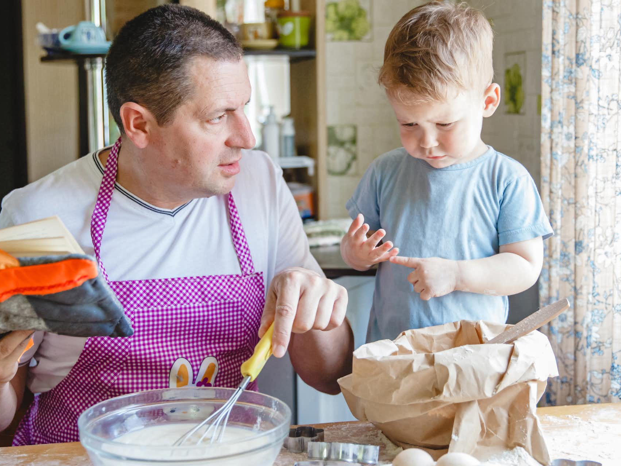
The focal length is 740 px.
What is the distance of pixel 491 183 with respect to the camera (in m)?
1.38

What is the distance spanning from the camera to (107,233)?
133 centimetres

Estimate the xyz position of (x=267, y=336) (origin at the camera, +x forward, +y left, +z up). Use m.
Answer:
(1.05, 0.06, -0.15)

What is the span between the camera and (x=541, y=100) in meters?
2.12

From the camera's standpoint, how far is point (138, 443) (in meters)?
0.89

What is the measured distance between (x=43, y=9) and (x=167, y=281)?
2.82 metres

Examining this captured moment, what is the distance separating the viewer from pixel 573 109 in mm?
1924

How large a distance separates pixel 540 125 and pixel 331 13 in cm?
110

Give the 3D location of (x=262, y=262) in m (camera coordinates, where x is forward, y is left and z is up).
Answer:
(1.44, 0.09, -0.06)

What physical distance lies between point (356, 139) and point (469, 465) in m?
2.39

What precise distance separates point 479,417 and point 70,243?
563mm

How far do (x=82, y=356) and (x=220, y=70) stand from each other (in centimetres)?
56

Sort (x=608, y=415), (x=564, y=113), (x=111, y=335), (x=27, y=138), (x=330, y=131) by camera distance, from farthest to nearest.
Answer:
1. (x=27, y=138)
2. (x=330, y=131)
3. (x=564, y=113)
4. (x=608, y=415)
5. (x=111, y=335)

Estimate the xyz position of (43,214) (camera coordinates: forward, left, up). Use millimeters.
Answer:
(1306, 479, 32)

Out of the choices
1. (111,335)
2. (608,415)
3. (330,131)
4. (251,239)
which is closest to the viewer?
(111,335)

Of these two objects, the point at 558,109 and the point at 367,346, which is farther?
the point at 558,109

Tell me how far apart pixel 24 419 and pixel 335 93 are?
2.08m

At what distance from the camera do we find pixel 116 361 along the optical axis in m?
1.27

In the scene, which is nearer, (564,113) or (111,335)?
(111,335)

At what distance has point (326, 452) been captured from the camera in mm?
976

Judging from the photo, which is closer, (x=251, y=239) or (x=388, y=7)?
(x=251, y=239)

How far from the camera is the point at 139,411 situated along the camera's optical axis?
1.02 metres

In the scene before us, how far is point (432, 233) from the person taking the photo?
1.40 m
